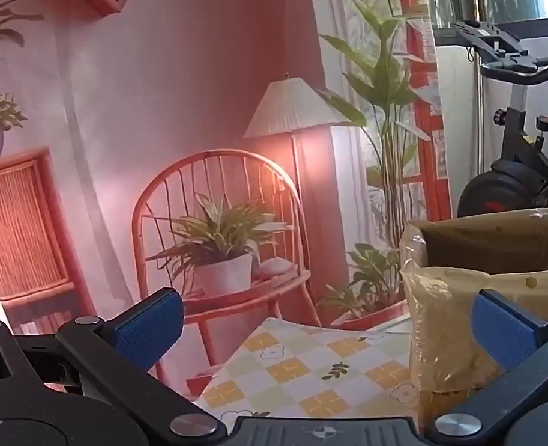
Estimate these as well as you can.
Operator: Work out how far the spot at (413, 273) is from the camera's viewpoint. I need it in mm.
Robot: around 453mm
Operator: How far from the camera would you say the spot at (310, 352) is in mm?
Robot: around 715mm
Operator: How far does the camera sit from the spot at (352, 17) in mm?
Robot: around 1049mm
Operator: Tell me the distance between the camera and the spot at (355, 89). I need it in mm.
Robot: around 1094mm
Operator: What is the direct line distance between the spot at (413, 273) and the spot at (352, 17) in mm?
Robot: around 831mm
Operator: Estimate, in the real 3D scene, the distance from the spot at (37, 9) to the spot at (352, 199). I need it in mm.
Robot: around 880mm
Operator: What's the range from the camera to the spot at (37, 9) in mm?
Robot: around 744mm
